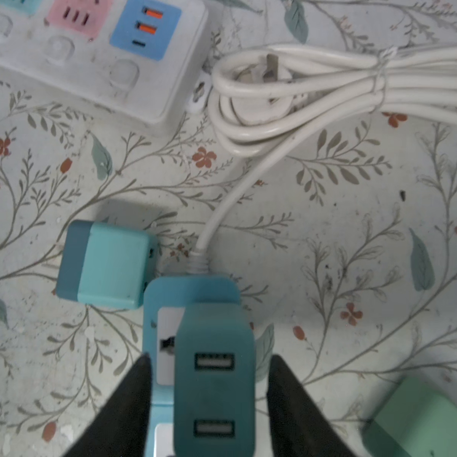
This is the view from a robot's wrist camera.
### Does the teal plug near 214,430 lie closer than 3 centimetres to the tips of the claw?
Yes.

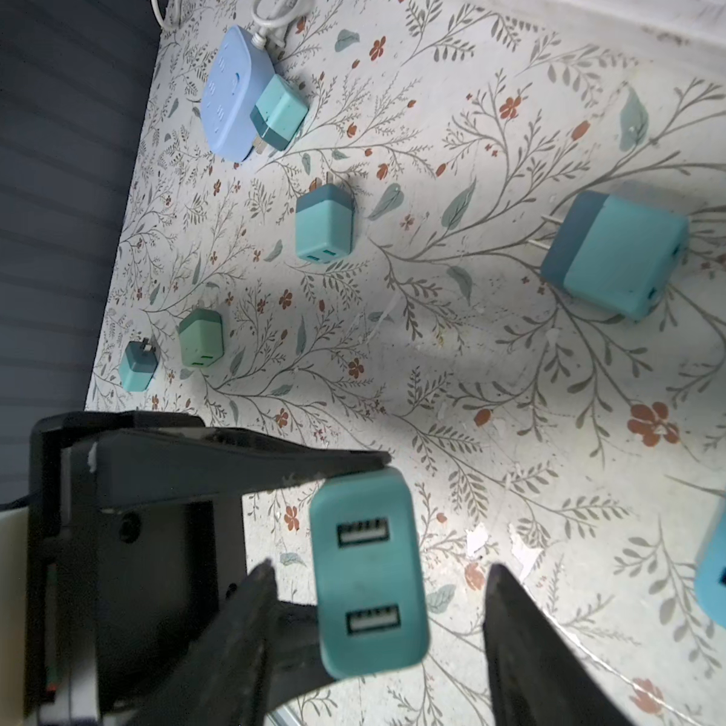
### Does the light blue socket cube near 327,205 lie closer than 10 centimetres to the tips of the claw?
No.

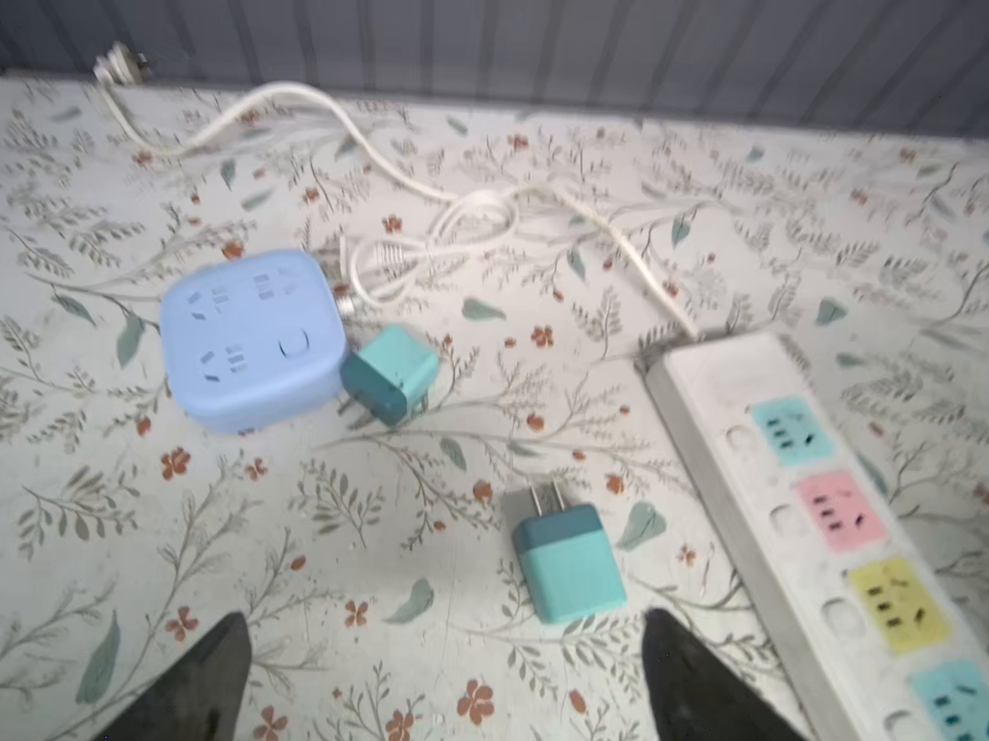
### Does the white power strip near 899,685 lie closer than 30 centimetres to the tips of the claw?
Yes.

